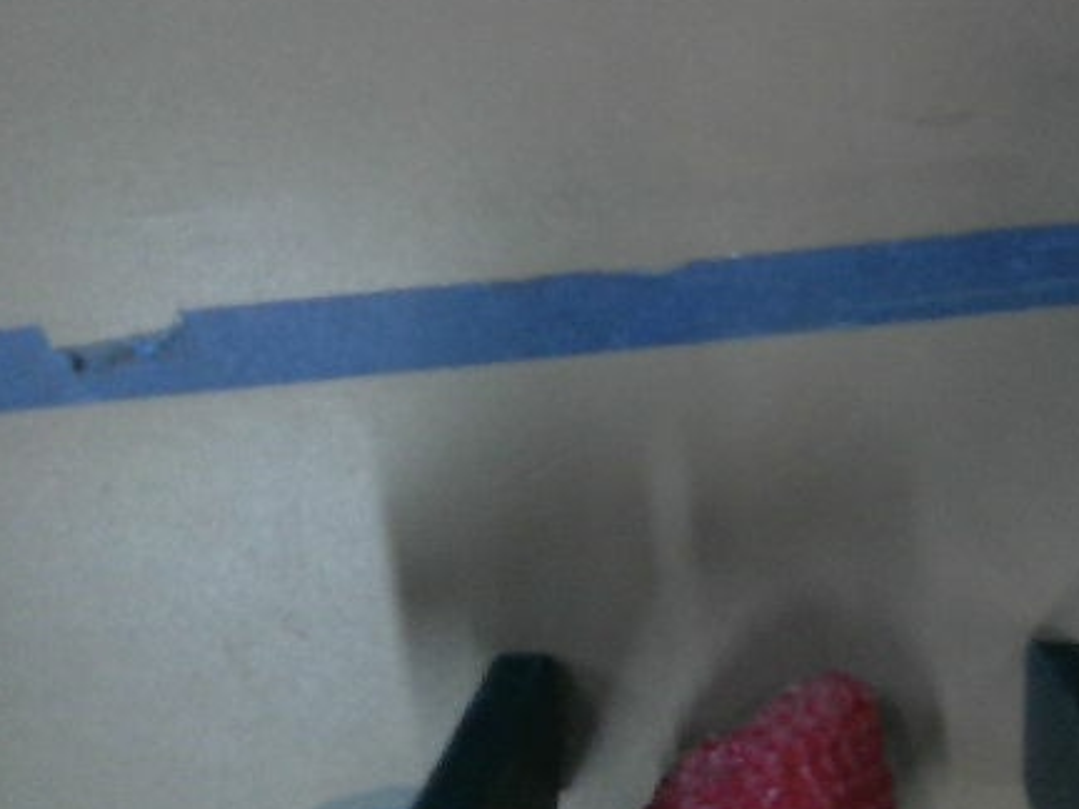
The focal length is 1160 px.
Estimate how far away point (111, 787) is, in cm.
14.6
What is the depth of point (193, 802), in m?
0.15
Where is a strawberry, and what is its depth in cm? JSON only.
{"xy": [783, 800], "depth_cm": 12.7}
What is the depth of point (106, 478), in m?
0.14
